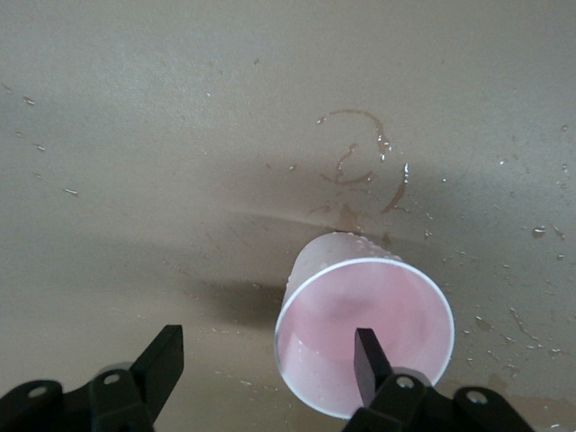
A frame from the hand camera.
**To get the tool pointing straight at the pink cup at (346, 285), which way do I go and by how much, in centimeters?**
4.6 centimeters to the right, 1.6 centimeters up.

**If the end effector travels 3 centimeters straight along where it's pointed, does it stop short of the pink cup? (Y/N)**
Y.

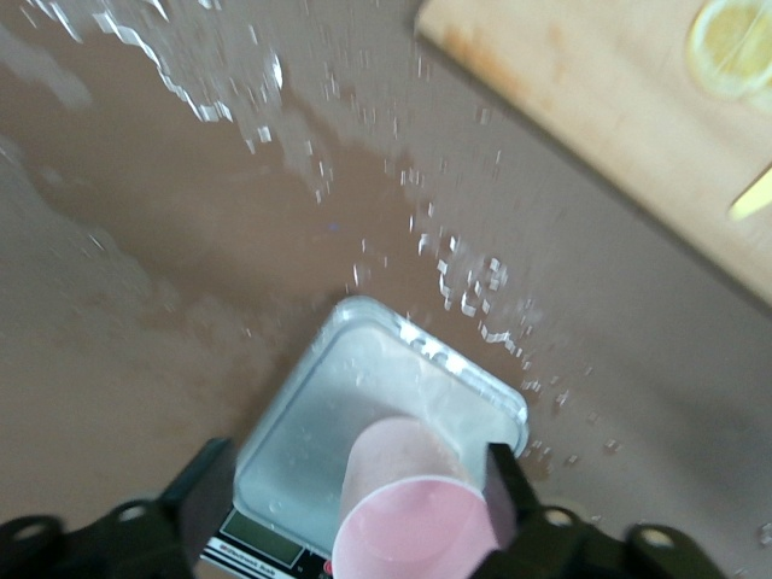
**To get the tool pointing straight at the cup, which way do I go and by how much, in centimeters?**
2.5 centimeters to the right, 7.1 centimeters down.

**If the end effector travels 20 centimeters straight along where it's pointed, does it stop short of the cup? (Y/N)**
N.

